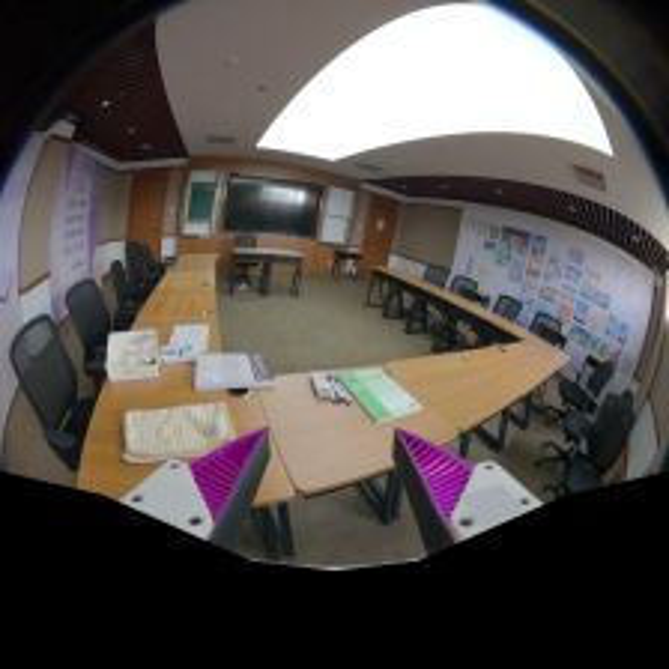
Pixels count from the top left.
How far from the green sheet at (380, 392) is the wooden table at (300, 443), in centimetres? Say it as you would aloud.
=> Forty centimetres
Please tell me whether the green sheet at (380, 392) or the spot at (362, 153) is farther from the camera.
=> The spot at (362, 153)
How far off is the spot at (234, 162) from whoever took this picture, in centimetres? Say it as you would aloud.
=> Four hundred forty-one centimetres
